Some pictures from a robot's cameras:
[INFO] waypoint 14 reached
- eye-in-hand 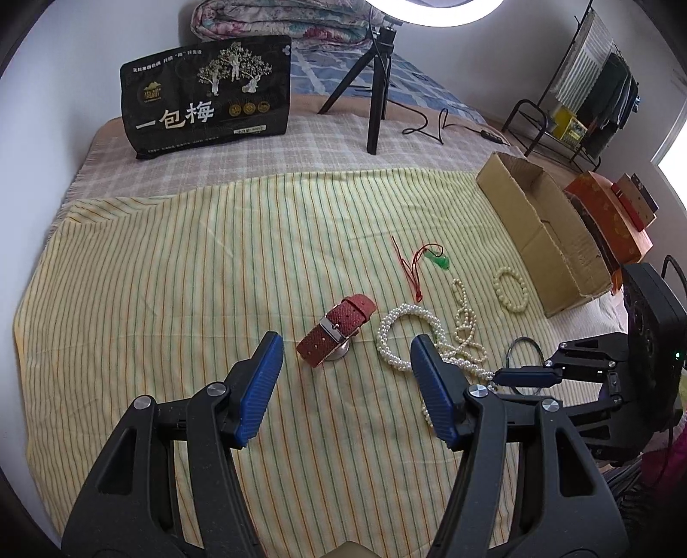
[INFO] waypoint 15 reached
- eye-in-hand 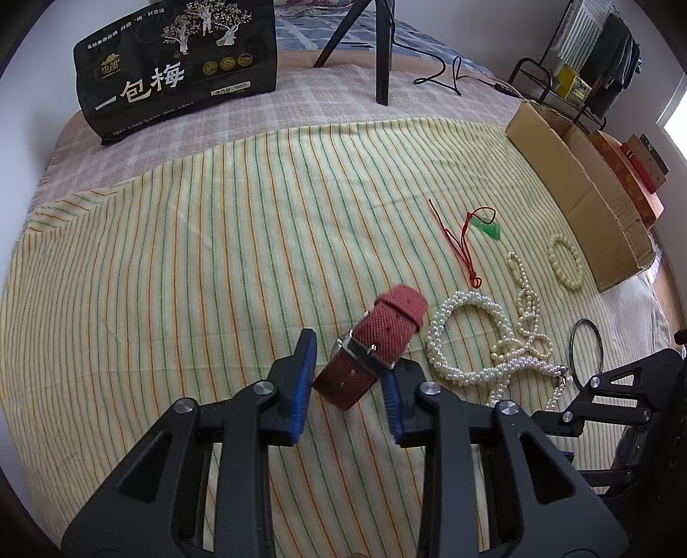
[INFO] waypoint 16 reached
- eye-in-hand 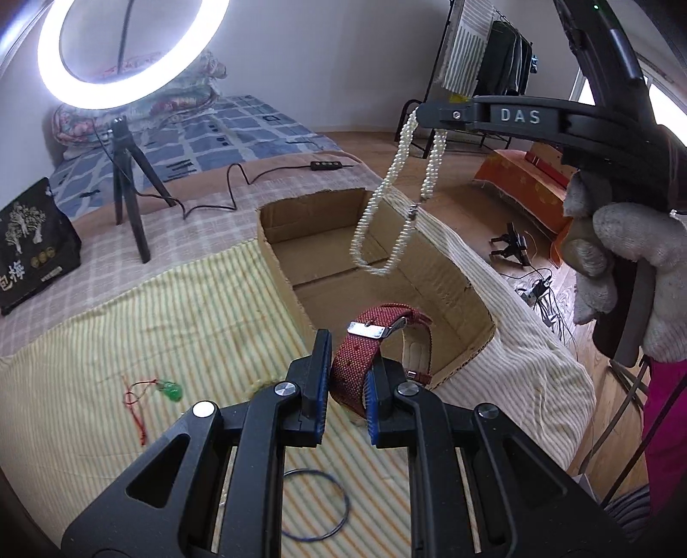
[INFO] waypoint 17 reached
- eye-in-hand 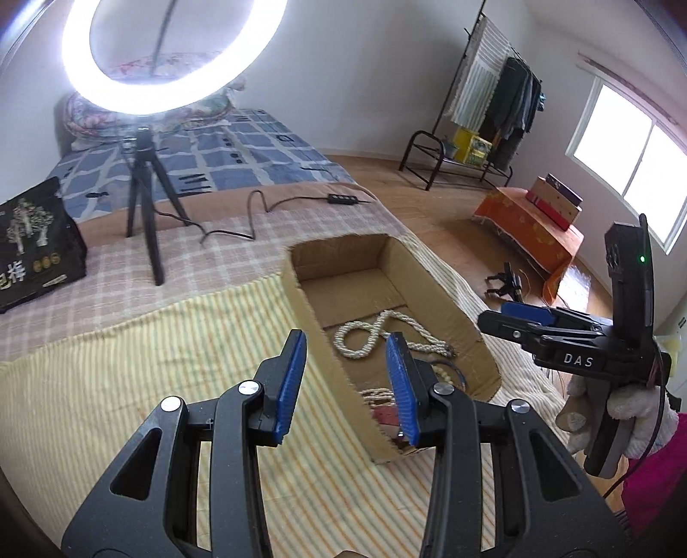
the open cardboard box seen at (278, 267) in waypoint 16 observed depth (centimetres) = 23.5
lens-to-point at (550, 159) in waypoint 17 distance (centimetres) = 207.0
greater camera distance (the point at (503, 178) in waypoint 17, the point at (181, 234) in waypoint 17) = point at (503, 178) in waypoint 17
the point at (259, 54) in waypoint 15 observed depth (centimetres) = 20.7
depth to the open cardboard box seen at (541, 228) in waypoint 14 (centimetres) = 25.9
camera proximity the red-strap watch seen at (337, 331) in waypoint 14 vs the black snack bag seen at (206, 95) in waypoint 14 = red-strap watch
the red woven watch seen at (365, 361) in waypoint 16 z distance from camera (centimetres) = 9.3
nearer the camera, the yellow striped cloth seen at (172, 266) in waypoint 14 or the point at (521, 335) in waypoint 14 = yellow striped cloth seen at (172, 266) in waypoint 14
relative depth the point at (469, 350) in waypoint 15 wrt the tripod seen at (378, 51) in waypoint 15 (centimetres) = -9.0
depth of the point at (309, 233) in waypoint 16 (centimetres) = 35.7
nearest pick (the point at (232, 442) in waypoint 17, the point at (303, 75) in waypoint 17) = point at (232, 442) in waypoint 17
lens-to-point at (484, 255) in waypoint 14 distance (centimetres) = 29.1
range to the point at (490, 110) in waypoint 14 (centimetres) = 163.6
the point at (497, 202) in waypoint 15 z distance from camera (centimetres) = 21.1
